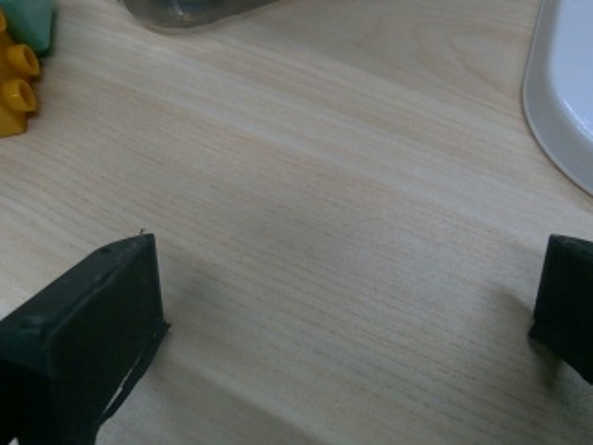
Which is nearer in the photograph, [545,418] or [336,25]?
[545,418]

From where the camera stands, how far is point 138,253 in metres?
0.07

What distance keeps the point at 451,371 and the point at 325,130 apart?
75 mm

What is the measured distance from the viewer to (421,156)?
118 mm

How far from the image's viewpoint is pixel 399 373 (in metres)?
0.09

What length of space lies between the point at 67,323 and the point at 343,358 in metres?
0.06

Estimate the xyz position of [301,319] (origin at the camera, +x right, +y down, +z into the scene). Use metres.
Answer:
(0.001, 0.023, 0.097)

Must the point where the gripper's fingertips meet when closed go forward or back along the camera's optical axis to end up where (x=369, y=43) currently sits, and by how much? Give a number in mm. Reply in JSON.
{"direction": "forward", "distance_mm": 29}

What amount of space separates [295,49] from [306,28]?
1.2 cm

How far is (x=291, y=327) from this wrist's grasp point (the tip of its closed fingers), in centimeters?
2.8

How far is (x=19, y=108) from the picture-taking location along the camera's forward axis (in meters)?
0.12

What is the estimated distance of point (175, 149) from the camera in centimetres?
12.3

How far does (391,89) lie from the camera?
130 mm

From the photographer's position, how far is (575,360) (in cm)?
7.3

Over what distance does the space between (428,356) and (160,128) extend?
10.1cm

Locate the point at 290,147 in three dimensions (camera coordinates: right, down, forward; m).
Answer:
(-0.002, -0.023, 0.121)

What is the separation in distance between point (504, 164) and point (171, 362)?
10.5 centimetres

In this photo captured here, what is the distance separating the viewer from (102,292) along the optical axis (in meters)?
0.06

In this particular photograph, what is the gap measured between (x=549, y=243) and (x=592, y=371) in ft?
0.08

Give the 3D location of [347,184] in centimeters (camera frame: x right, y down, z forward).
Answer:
(1.5, -1.1, 11.4)

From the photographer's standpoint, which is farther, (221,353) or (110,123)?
(110,123)

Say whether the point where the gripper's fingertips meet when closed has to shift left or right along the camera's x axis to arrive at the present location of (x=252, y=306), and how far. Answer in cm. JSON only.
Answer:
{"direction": "left", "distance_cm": 2.3}

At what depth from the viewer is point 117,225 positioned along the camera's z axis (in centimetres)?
11.1

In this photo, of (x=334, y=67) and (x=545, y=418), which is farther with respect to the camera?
(x=334, y=67)

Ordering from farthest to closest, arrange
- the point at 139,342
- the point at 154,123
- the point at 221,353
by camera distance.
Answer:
the point at 154,123 > the point at 221,353 > the point at 139,342

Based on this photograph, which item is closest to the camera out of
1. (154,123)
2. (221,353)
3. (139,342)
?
(139,342)

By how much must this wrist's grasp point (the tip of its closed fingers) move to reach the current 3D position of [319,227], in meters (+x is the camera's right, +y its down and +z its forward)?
(-0.007, -0.005, -0.003)
